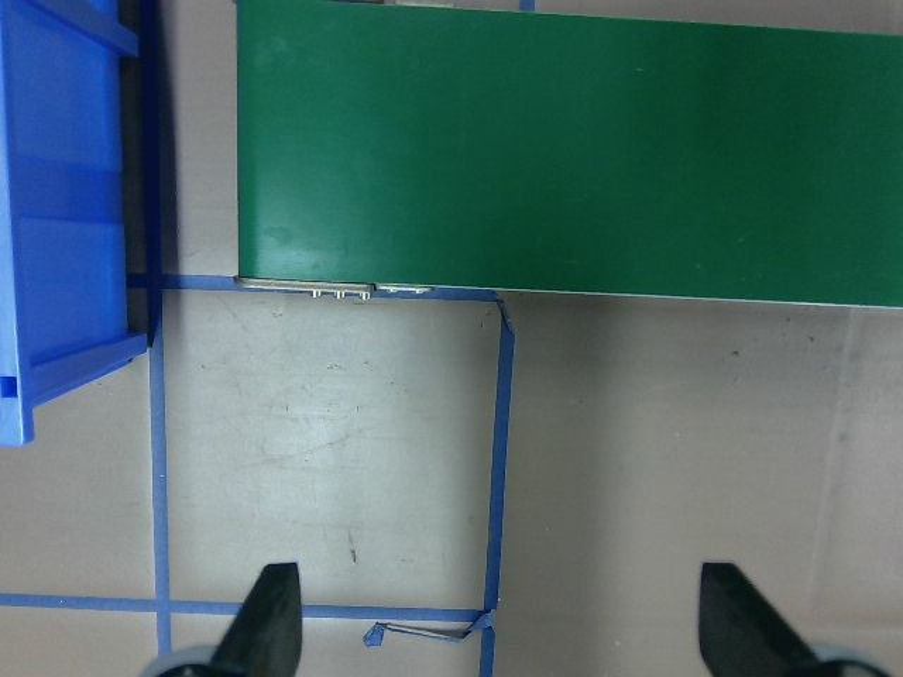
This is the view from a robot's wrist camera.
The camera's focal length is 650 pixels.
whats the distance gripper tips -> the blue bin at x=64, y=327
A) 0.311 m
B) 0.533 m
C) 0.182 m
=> A) 0.311 m
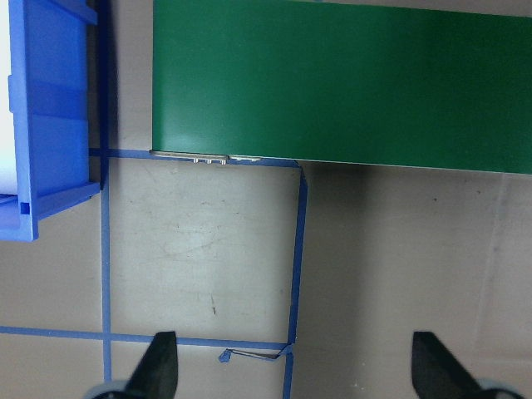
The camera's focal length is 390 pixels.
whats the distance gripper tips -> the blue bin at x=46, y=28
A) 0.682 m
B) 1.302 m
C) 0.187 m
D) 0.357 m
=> D) 0.357 m
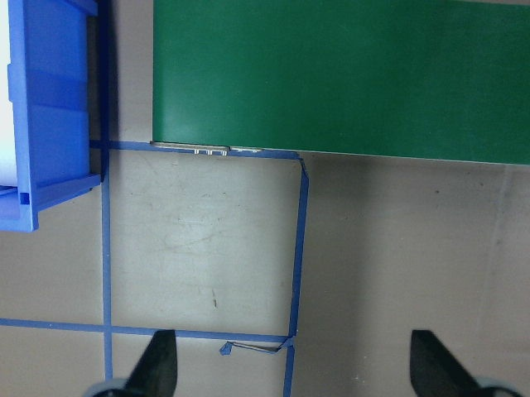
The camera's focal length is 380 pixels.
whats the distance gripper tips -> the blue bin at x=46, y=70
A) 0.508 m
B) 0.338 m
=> B) 0.338 m
